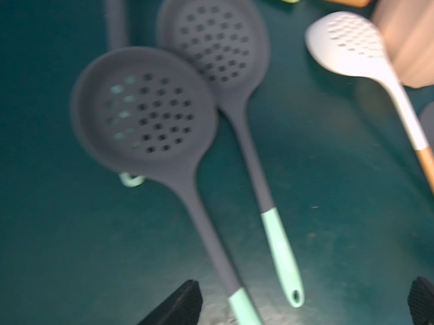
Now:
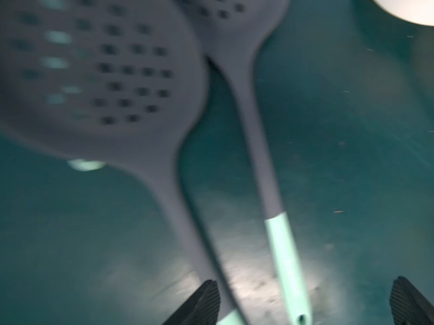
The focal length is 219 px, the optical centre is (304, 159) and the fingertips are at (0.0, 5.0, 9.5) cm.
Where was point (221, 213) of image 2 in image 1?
[229, 213]
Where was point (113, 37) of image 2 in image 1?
[160, 96]
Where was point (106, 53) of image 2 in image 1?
[155, 106]
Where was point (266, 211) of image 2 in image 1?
[261, 207]
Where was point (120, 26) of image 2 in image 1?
[165, 89]
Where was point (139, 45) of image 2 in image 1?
[174, 100]
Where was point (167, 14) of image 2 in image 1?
[191, 80]
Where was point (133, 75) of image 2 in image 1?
[169, 118]
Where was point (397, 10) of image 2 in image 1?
[335, 69]
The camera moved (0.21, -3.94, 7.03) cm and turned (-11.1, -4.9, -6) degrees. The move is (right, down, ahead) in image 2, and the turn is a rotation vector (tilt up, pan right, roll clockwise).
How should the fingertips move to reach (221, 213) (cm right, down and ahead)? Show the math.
Match in image 1: (229, 213)
Lens distortion: small
Without the rotation = (229, 213) rotated by (11.1, 4.9, 6) degrees = (248, 162)
Shift in y = 162 − 213 = -51 px
Pixels from centre = 162 − 159 = 3 px
Depth = (focal length × move down − pixels from centre × move ahead) ÷ shift = (219 × (-3.94) − 3 × 7.03) ÷ (-51) = (-862.86 − 21.09) ÷ (-51) = -883.95 ÷ (-51) = 17.3 cm
Right of the camera ≈ -6.5 cm
Down from the camera ≈ 4.0 cm
From the fingertips = (right, down, depth) − fingertips = (-6.5, 4.0, 17.3) − (0.0, 5.0, 9.5) = (-6.5, -1.0, 7.8) cm
Would the fingertips close on that exact spot? no
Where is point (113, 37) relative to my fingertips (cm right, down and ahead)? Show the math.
Match in image 1: (160, 96)
Lens distortion: small
Without the rotation = (160, 96) rotated by (11.1, 4.9, 6) degrees = (185, 37)
Shift in x = 185 − 113 = 72 px
Pixels from centre = 185 − 304 = -119 px
Depth = (focal length × move right − pixels from centre × move ahead) ÷ shift = (219 × 0.21 − (-119) × 7.03) ÷ 72 = (45.99 − (-836.57)) ÷ 72 = 882.56 ÷ 72 = 12.3 cm
Right of the camera ≈ -10.7 cm
Down from the camera ≈ -6.4 cm
From the fingertips = (right, down, depth) − fingertips = (-10.7, -6.4, 12.3) − (0.0, 5.0, 9.5) = (-10.7, -11.4, 2.8) cm
Would the fingertips close on that exact spot? no
